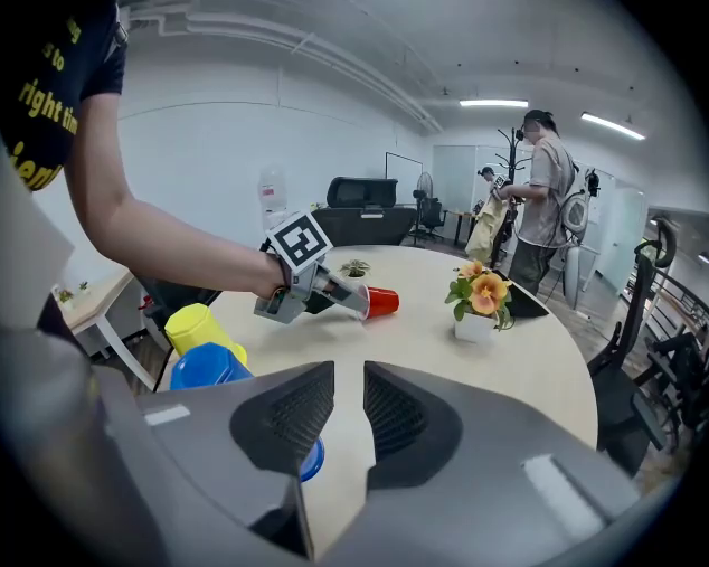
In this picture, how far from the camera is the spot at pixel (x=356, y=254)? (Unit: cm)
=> 71.7
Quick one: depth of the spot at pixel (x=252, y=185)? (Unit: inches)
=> 58.5
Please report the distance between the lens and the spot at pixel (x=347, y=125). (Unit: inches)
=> 77.1
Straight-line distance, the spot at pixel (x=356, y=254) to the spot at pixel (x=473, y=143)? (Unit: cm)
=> 457.6
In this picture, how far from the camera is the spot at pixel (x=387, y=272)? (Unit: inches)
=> 22.0
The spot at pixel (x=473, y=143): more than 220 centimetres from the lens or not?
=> yes
